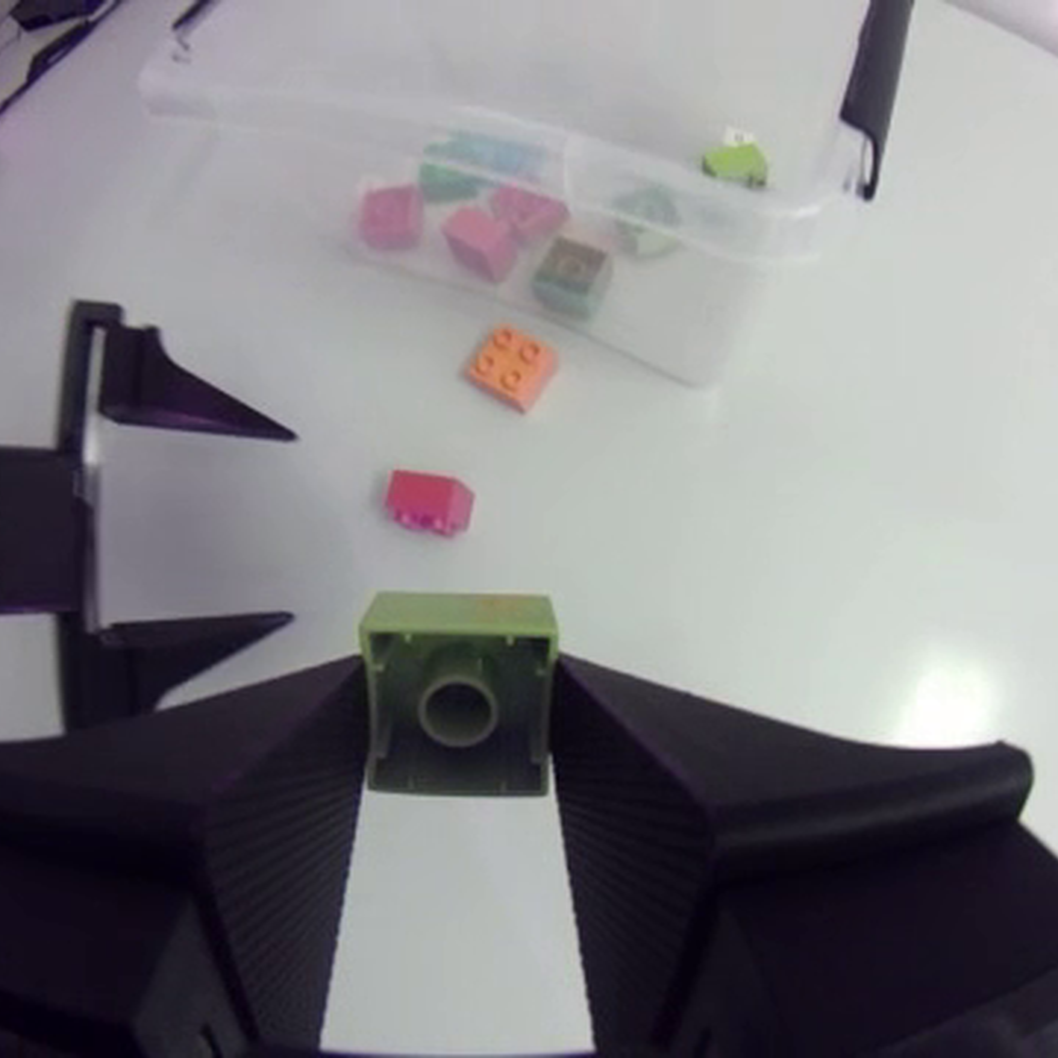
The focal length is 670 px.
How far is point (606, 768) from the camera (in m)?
0.070
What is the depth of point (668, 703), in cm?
7.1
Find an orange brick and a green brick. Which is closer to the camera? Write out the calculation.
Orange brick: pixel (515, 362), depth ≈ 31.7 cm
Green brick: pixel (456, 648), depth ≈ 10.0 cm
Depths: 10.0 < 31.7
Closer: green brick
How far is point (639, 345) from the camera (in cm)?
32.1
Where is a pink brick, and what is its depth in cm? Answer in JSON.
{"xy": [483, 248], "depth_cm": 32.8}
